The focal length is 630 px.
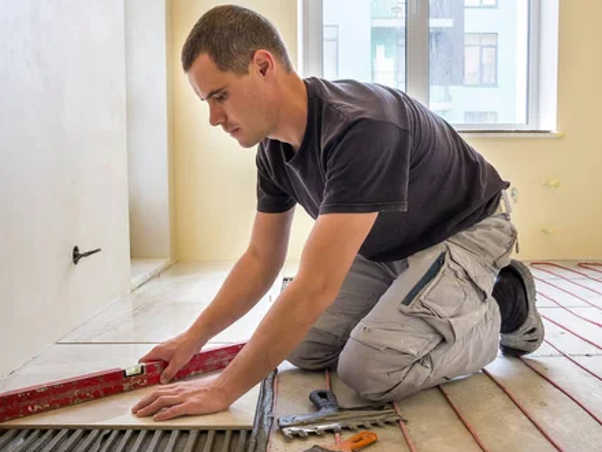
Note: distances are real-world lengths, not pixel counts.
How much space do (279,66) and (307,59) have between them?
9.44ft

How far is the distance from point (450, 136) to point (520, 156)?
248 centimetres

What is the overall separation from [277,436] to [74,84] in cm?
150

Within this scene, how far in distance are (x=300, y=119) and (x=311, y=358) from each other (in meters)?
0.71

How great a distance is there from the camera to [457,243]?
164cm

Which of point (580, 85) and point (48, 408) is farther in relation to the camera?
point (580, 85)

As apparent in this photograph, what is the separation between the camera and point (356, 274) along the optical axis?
6.05 ft

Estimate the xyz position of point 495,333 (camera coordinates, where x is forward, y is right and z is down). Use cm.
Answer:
(166, 51, 28)

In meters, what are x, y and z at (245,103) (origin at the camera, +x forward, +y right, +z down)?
(1.27, -0.11, -0.24)

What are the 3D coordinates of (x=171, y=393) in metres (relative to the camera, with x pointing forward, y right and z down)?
(1.36, -0.28, 0.36)

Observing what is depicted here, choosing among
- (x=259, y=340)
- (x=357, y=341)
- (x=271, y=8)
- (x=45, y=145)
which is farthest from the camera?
(x=271, y=8)

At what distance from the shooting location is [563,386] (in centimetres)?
161

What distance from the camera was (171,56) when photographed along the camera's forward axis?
3853 mm

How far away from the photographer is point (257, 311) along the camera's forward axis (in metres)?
2.46

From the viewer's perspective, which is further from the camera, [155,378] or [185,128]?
[185,128]

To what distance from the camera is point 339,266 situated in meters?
1.21

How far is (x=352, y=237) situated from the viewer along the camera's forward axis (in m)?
1.21

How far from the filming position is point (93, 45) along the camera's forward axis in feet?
7.98

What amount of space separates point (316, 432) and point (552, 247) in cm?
303

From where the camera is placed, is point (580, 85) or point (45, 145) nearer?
point (45, 145)

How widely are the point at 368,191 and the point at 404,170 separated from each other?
105mm

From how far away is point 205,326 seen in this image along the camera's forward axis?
1.53m

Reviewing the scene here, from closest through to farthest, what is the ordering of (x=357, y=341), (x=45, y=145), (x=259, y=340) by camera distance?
(x=259, y=340) → (x=357, y=341) → (x=45, y=145)
